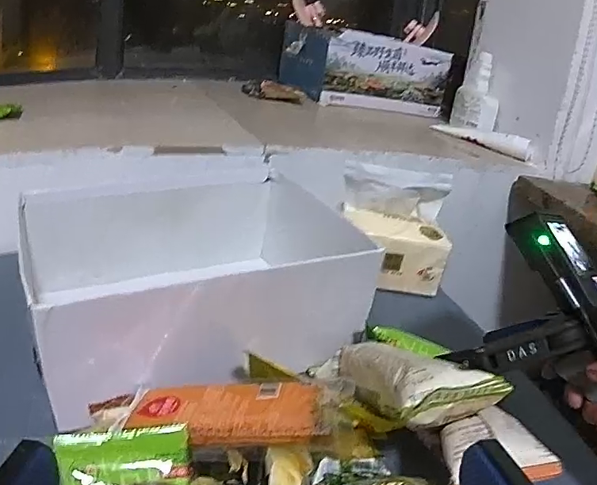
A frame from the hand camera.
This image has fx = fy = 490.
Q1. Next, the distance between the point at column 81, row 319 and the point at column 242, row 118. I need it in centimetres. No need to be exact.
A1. 52

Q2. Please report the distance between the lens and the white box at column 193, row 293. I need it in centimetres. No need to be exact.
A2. 33

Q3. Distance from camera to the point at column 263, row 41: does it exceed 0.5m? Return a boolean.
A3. True

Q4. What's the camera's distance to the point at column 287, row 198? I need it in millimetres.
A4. 543

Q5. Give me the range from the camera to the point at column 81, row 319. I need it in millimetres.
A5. 292

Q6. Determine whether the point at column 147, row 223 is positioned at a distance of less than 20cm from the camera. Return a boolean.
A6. False

